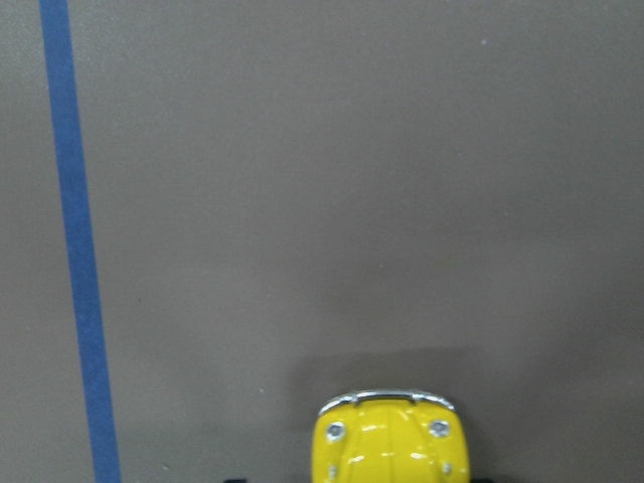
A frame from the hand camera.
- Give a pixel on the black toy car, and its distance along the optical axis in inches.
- I can't see the black toy car here.
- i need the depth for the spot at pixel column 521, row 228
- The estimated depth of the spot at pixel column 521, row 228 from the camera is 6.0 inches.
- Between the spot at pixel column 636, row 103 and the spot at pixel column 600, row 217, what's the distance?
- The 3D distance between the spot at pixel column 636, row 103 and the spot at pixel column 600, row 217 comes to 1.5 inches.
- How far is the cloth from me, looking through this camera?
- I can't find the cloth in this picture.
